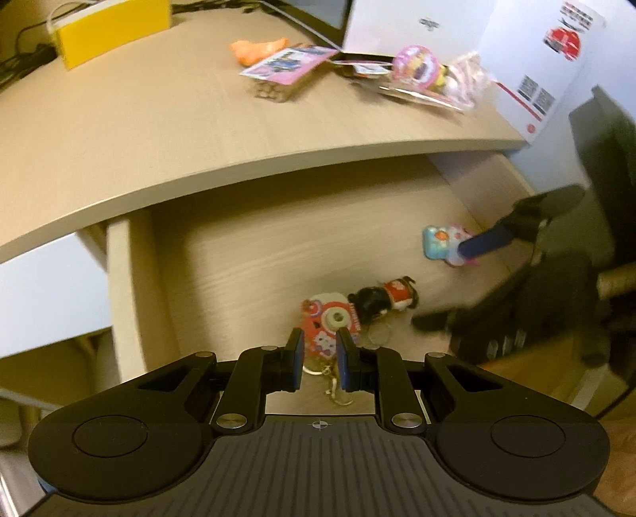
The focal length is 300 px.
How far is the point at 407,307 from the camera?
0.282 metres

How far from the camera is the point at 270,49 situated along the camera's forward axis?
0.784 ft

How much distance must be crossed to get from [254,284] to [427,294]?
0.563 ft

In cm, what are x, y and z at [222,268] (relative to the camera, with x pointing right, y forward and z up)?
(-9.5, 26.7, -0.7)

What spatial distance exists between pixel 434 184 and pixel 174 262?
0.331m

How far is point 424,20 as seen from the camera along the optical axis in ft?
0.749

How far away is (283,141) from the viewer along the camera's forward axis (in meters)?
0.182

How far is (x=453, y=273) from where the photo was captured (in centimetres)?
31.1

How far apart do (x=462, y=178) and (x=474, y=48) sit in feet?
0.586

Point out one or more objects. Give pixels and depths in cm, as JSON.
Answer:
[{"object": "black doll keychain", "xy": [381, 302], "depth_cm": 26.2}, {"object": "drawer", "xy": [119, 286], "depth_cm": 14.9}, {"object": "desk", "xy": [159, 131], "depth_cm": 17.1}, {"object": "red round keychain", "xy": [332, 317], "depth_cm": 24.6}]

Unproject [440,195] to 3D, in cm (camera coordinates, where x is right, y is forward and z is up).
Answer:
(15.3, 36.5, 8.7)

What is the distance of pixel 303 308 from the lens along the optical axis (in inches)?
10.11

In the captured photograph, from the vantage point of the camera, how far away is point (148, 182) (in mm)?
152

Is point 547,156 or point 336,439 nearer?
point 336,439

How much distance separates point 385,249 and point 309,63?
0.200 m

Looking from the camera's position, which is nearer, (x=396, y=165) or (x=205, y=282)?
(x=205, y=282)

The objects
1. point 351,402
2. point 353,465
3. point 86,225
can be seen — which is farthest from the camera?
point 351,402

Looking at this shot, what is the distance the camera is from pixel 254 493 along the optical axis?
0.127ft
